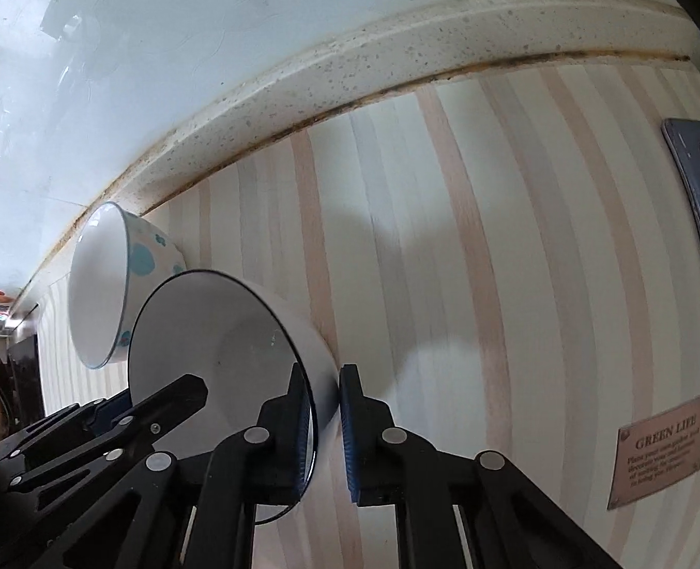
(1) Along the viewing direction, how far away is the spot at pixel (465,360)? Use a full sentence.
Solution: The spot at pixel (465,360) sits 13.4 cm from the camera.
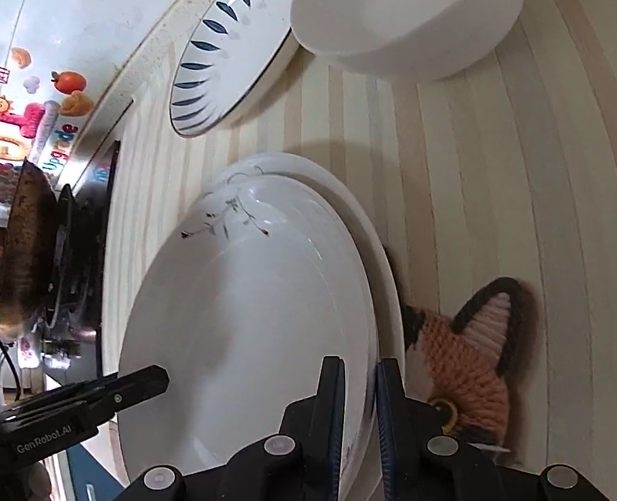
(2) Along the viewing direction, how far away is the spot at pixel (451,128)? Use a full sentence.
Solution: The spot at pixel (451,128) sits 16.1 cm from the camera.
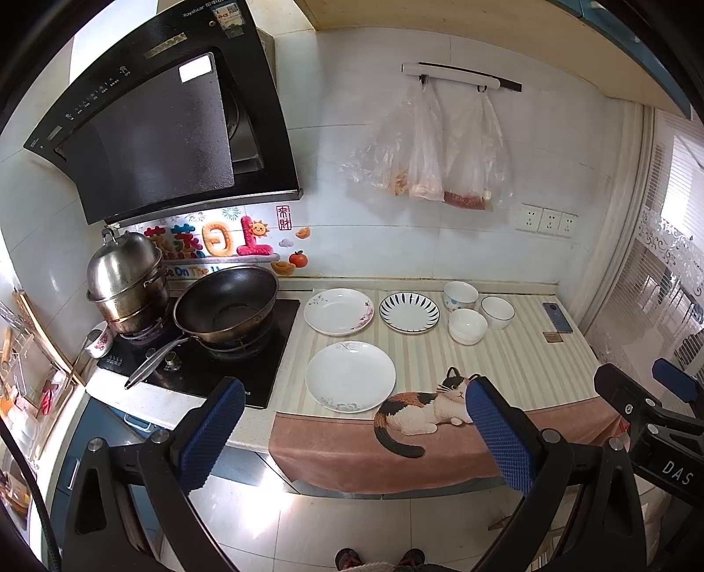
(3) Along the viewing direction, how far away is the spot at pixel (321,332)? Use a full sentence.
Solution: The spot at pixel (321,332) sits 74.3 cm from the camera.
